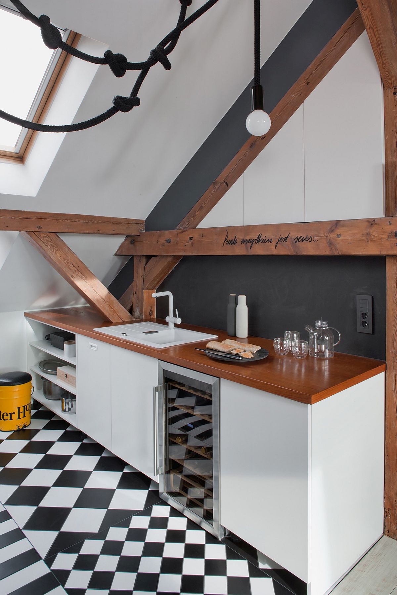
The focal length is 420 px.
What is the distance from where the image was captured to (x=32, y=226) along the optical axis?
2.69 metres

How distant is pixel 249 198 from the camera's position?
2404 mm

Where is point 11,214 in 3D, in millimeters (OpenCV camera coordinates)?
(-1158, -514, 2586)

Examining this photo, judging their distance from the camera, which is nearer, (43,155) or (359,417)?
(359,417)

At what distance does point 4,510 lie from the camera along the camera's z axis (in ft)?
6.97

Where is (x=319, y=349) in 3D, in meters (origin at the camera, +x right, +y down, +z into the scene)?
(0.58, 0.25, 1.99)

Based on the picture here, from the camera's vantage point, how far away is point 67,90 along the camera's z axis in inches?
87.5

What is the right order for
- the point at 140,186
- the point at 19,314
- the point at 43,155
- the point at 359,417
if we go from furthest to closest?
the point at 19,314, the point at 140,186, the point at 43,155, the point at 359,417

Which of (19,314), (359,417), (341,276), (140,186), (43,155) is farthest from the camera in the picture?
(19,314)

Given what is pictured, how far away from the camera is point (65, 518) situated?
206 cm

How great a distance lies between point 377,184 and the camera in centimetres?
184

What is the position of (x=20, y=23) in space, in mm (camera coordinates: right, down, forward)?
(-891, -1369, 2082)

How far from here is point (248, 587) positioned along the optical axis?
164 cm

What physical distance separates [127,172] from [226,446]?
185 cm

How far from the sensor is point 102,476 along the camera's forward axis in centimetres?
244

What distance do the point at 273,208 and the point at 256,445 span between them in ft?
4.08

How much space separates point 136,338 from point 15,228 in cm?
104

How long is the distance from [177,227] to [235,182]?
63 cm

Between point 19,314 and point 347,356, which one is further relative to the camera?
point 19,314

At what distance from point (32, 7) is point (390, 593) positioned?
2.69m

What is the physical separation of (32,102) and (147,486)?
2.28 meters

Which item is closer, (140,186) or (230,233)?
(230,233)

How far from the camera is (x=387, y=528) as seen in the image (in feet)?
6.27
